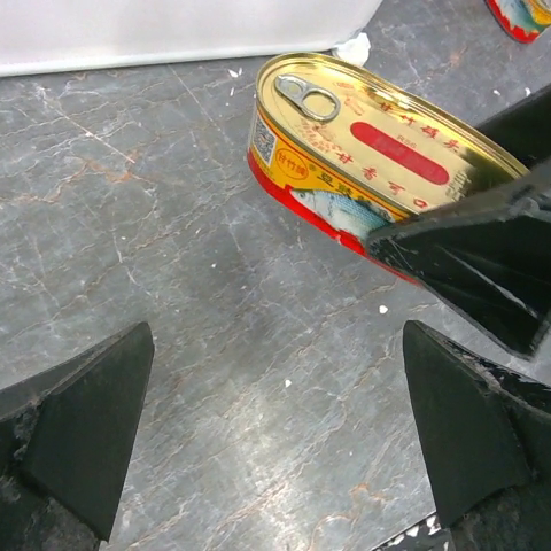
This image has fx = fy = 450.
(1) Where does the tin at (x=340, y=137) sit laterally compared with the fingertips? Measure in cm. Use signs: + is right.
Solution: +2.9
(2) In gripper-forward terms, how far away is the tin at (x=340, y=137) from the tips? Measure in cm.
Solution: 9.2
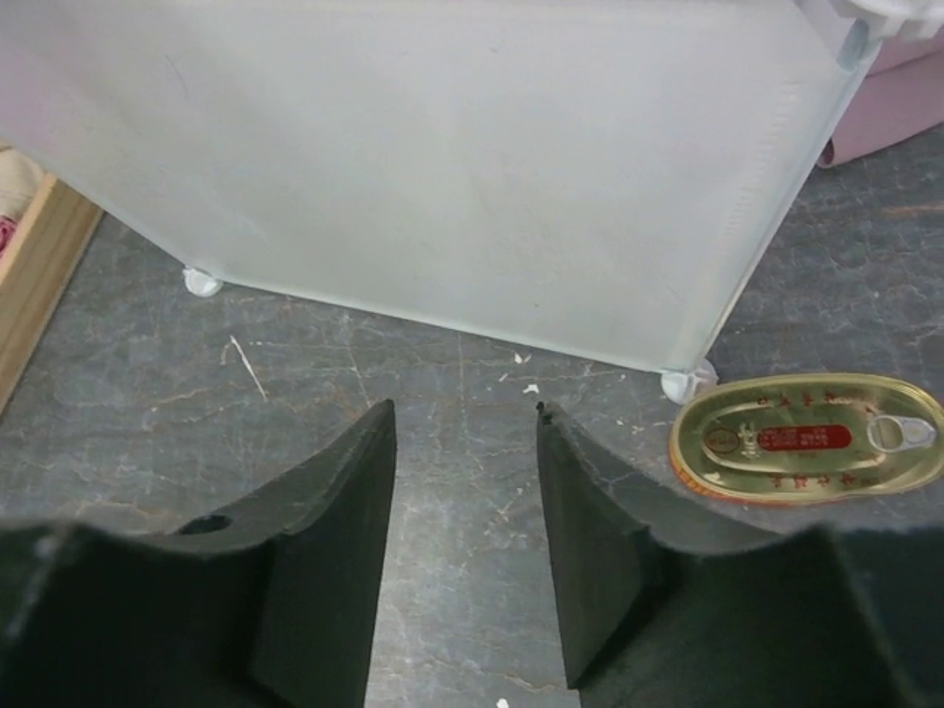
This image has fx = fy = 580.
(3) Where does the oval gold tin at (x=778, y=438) sit laterally compared with the fingertips? Measure in cm. Use signs: + is right.
Solution: +18.1
(4) In gripper-forward terms, how far away is the oval gold tin from the tips? Measure in cm.
Solution: 9.1
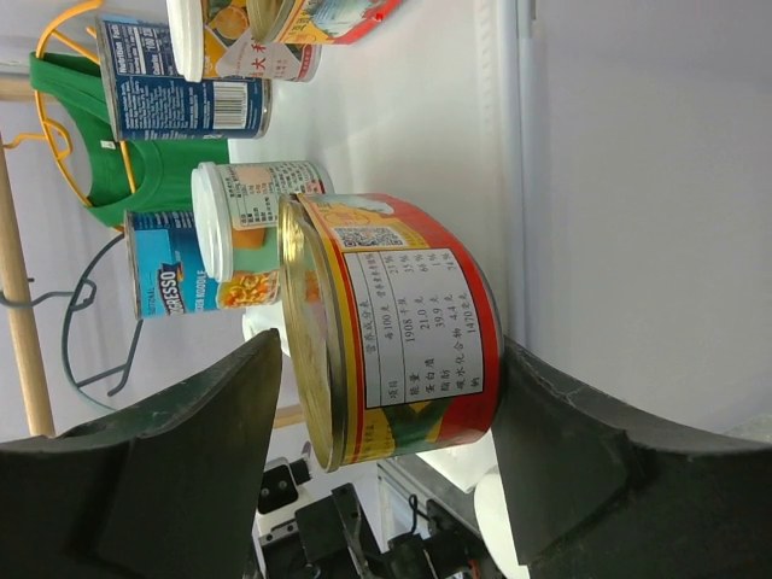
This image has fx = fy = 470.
(5) Where does the tin at (x=278, y=21) sit laterally compared with the fingertips? Measure in cm. Positive means right.
Solution: -3.9
(6) In gripper-forward terms, how far away is the tin at (x=278, y=21) from the tips? Measure in cm.
Solution: 11.0
